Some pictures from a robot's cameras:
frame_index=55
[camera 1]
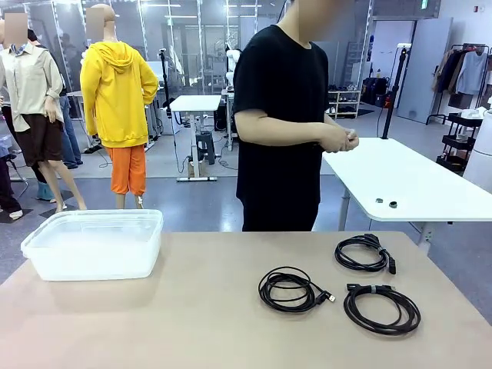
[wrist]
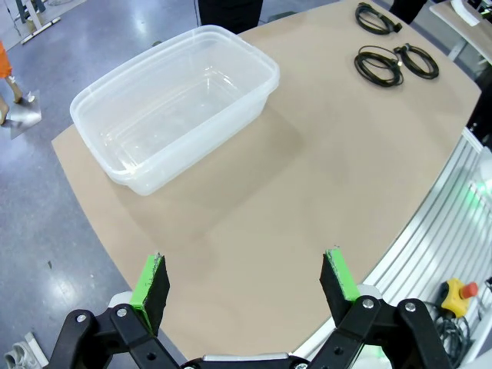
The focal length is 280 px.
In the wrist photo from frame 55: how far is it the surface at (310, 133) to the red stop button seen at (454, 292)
The estimated distance from the red stop button seen at (454, 292) to the surface at (310, 133) is 52.0 centimeters.

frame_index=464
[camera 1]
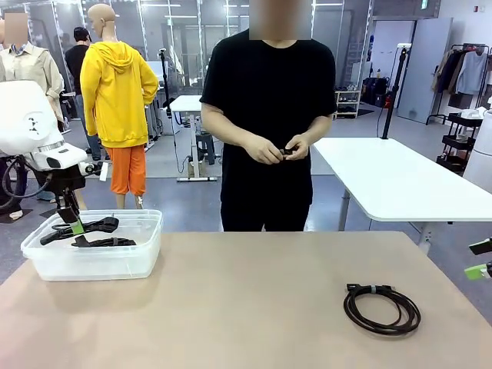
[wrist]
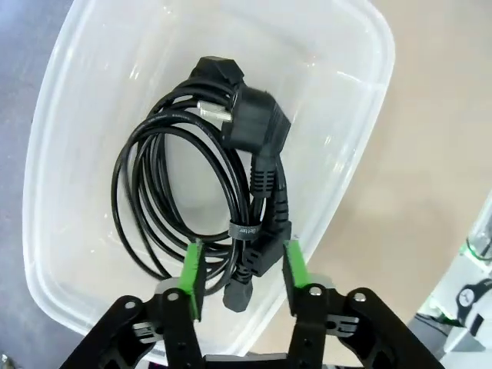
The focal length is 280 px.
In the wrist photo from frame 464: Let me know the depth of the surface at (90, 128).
In camera coordinates, the surface at (90, 128) has a depth of 21.2 centimeters.

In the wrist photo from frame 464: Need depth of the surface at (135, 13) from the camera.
The range from the camera to the surface at (135, 13) is 18.7 centimeters.

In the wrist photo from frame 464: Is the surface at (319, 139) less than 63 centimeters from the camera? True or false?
True.

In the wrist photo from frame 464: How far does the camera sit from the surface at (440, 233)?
Relative to the camera, the surface at (440, 233) sits at a depth of 33.4 centimeters.

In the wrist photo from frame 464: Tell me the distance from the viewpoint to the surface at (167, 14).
The distance from the camera to the surface at (167, 14) is 21.7 centimeters.

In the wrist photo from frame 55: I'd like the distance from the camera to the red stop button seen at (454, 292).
Judging by eye, the red stop button seen at (454, 292) is 50.4 centimeters from the camera.

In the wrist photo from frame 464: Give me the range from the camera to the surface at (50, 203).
From where the picture was taken, the surface at (50, 203) is about 18.9 centimeters away.

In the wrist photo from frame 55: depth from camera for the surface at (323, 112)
The z-distance from the camera to the surface at (323, 112) is 56.3 centimeters.

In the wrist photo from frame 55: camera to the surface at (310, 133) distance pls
Judging by eye, the surface at (310, 133) is 53.7 centimeters from the camera.

